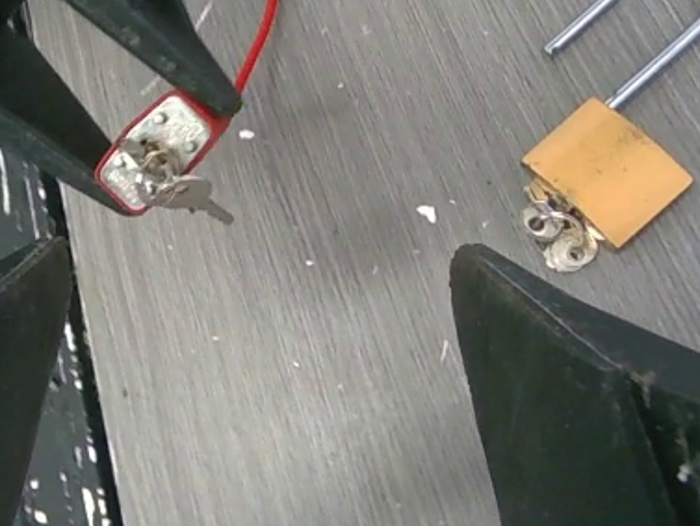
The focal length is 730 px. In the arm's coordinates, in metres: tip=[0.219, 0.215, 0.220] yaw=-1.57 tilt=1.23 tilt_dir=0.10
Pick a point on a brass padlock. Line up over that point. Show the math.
Brass padlock: pixel (602, 170)
Where the gripper would land: (386, 354)
Gap right in the picture ≈ 0.101 m
Gap up in the picture ≈ 0.074 m
Picture right, in the arm's axes = (cos(yaw), sin(yaw)) = (cos(-1.57), sin(-1.57)) = (0.001, -1.000)
Picture up, in the arm's axes = (-sin(yaw), cos(yaw)) = (1.000, 0.001)
Move = gap right × picture right + gap up × picture up = 0.101 × (0.001, -1.000) + 0.074 × (1.000, 0.001) = (0.074, -0.101) m
Target = tip + move = (0.219, 0.215) + (0.074, -0.101) = (0.293, 0.114) m
Length of the move = √(0.074² + (-0.101)²) = 0.125 m
Lined up before the move (within 0.02 m)? 0.125 ≥ 0.02, so no
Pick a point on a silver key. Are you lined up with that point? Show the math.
Silver key: pixel (190, 190)
Where the gripper would land: (386, 354)
Gap right in the picture ≈ -0.025 m
Gap up in the picture ≈ 0.025 m
Picture right, in the arm's axes = (cos(yaw), sin(yaw)) = (cos(-1.57), sin(-1.57)) = (0.001, -1.000)
Picture up, in the arm's axes = (-sin(yaw), cos(yaw)) = (1.000, 0.001)
Move = gap right × picture right + gap up × picture up = -0.025 × (0.001, -1.000) + 0.025 × (1.000, 0.001) = (0.025, 0.025) m
Target = tip + move = (0.219, 0.215) + (0.025, 0.025) = (0.244, 0.240) m
Length of the move = √(0.025² + 0.025²) = 0.035 m
Lined up (within 0.02 m)? 0.035 ≥ 0.02, so no
